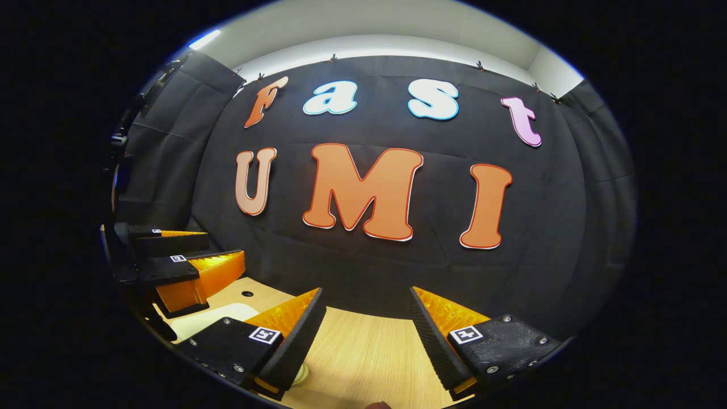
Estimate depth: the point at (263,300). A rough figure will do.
55 cm

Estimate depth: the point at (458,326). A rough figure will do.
8 cm

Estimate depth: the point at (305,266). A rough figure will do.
62 cm

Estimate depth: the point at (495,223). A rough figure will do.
48 cm

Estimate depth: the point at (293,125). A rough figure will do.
63 cm

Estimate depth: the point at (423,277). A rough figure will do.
54 cm

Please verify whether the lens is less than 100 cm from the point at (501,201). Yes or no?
yes

